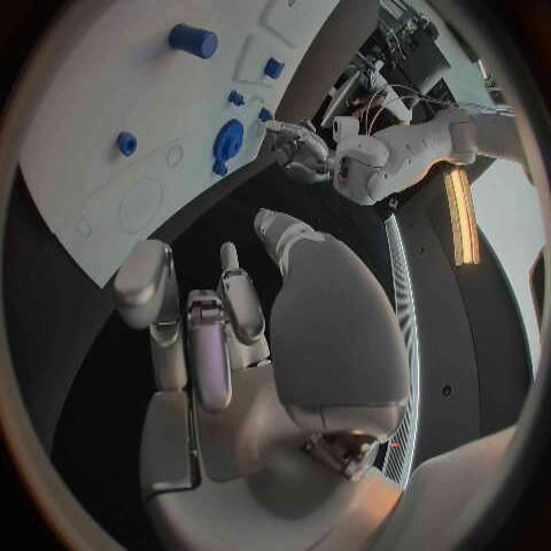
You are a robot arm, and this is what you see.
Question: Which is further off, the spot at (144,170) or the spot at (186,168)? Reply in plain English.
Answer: Looks like the spot at (186,168).

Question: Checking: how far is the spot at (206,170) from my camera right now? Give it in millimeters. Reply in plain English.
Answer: Around 222mm.

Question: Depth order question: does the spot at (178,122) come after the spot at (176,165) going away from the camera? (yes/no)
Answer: No.

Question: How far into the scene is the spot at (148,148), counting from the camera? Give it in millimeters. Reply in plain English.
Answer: Close to 105mm.

